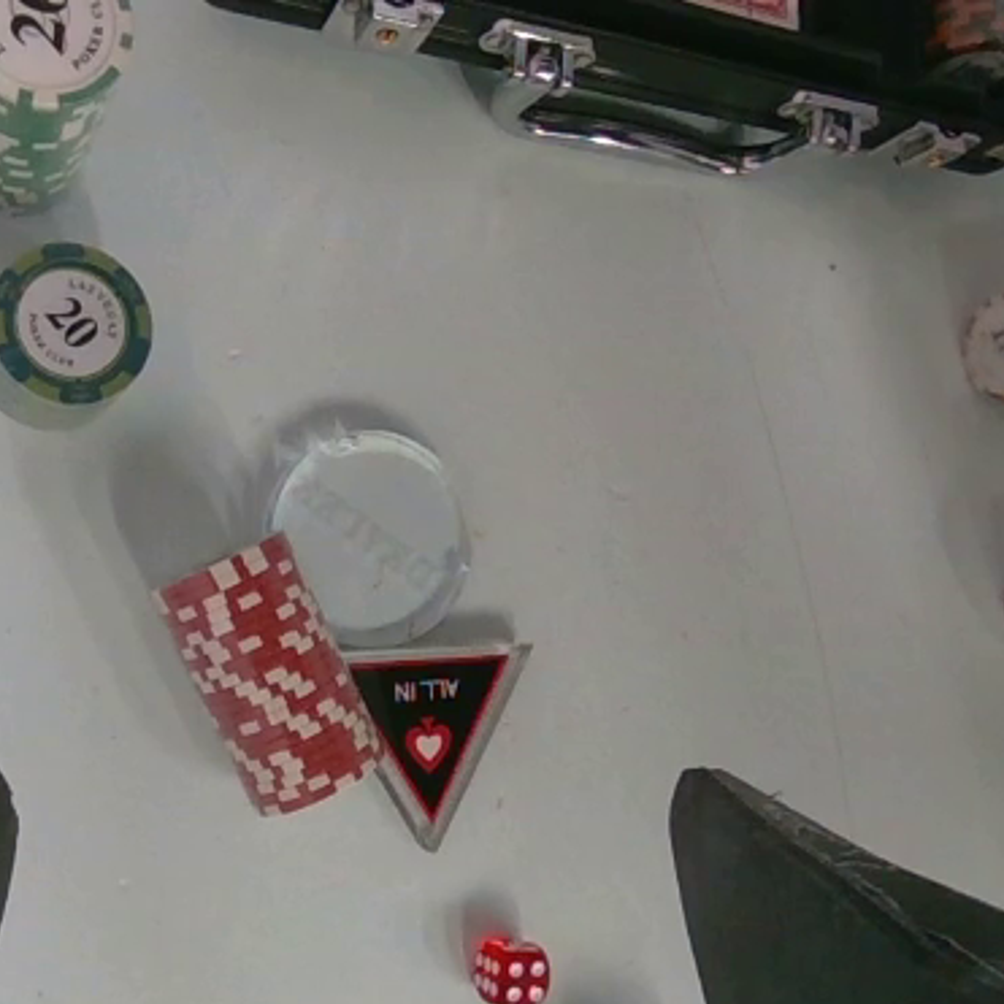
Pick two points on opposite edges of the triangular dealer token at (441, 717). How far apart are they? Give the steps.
Real size ≈ 5.4 cm
Endpoints: (438, 649), (448, 827)
Apparent size = sqrt((448 - 438)^2 + (827 - 649)^2) = 178 px
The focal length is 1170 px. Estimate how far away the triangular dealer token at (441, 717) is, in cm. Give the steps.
Distance from the camera = focal length * real size / apparent size = 1170 * 5.4 / 178 = 35.5 cm
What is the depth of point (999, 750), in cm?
44.2
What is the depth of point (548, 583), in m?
0.370
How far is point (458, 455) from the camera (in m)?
0.359
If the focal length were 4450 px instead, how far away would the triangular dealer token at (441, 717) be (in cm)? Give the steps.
Distance from the camera = focal length * real size / apparent size = 4450 * 5.4 / 178 = 135.0 cm
